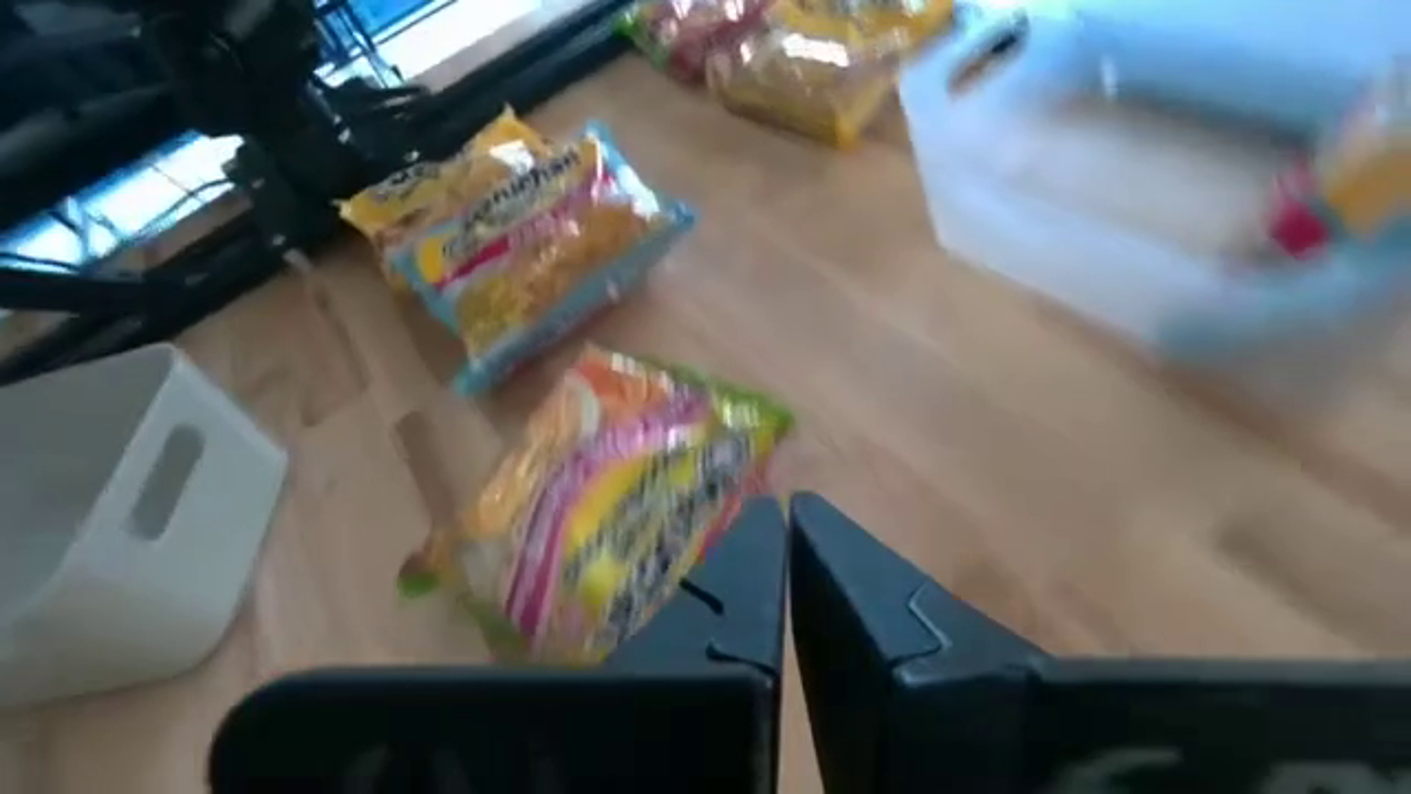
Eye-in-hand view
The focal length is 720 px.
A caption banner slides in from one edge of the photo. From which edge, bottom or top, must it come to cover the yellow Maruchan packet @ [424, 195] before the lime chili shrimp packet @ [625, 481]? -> Top
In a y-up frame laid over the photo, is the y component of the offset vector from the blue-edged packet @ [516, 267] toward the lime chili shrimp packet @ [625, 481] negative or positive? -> Negative
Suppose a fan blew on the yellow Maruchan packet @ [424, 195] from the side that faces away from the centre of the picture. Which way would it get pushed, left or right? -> Right
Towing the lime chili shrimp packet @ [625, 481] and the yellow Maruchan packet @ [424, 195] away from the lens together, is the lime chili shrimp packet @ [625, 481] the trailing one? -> Yes
